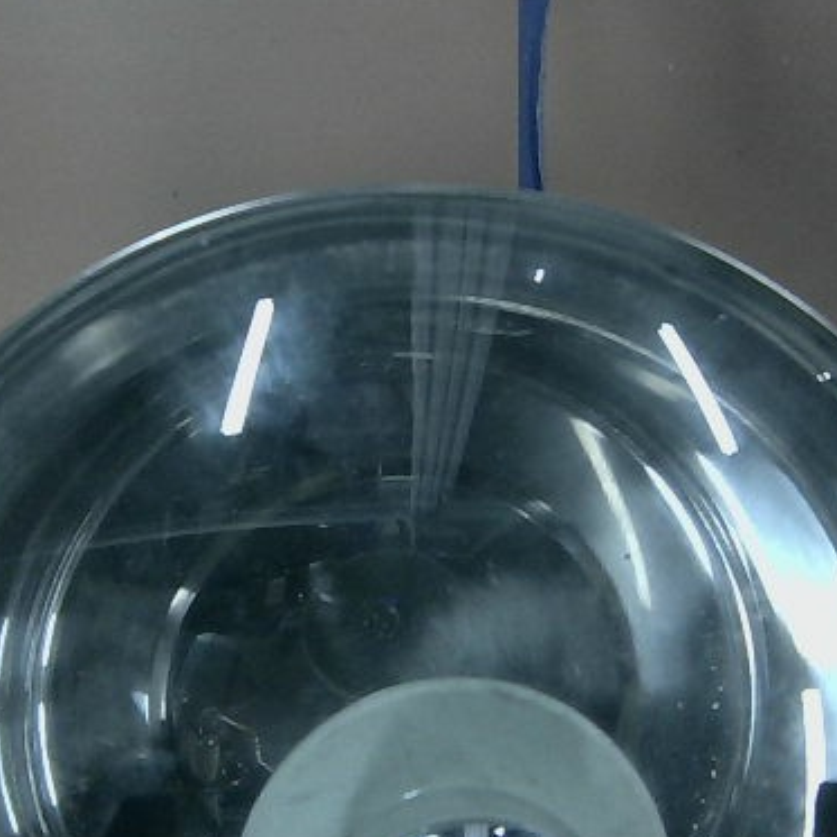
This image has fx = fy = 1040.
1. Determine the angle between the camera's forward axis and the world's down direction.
about 5 deg
